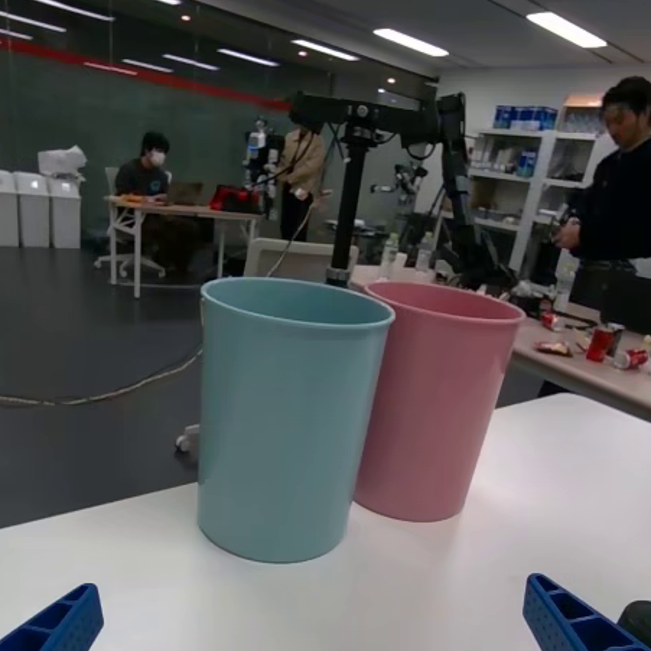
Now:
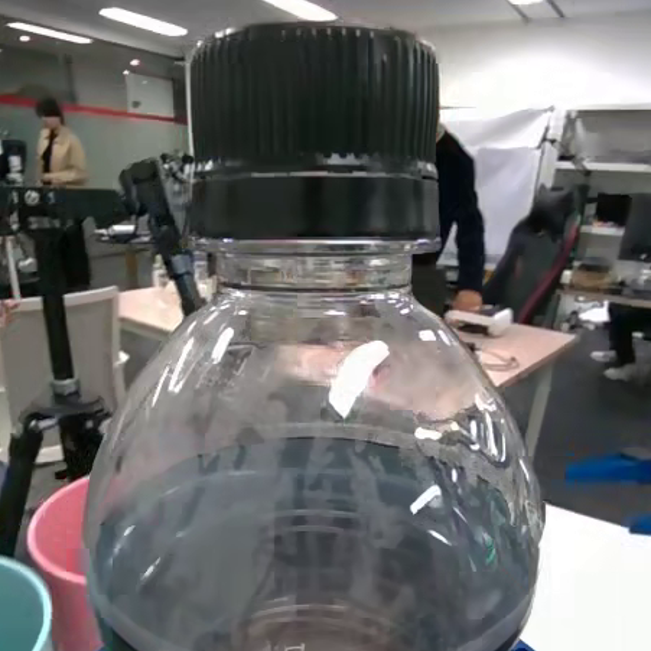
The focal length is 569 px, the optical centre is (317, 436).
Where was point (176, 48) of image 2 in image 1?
[433, 69]
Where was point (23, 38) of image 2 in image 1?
[302, 53]
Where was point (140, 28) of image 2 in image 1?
[406, 48]
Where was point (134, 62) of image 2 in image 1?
[391, 81]
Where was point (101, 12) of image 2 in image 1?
[375, 31]
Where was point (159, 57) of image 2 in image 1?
[414, 76]
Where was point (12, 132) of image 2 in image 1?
[276, 129]
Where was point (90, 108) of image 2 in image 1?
hidden
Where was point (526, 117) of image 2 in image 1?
out of view
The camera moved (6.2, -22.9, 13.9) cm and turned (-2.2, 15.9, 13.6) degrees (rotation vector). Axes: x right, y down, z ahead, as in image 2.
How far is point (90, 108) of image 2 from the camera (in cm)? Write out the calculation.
In image 1: hidden, so can't triangulate
Estimated depth ≈ 632.7 cm
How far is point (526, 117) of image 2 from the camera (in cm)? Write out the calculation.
In image 1: out of view, so can't triangulate
Estimated depth ≈ 516.6 cm
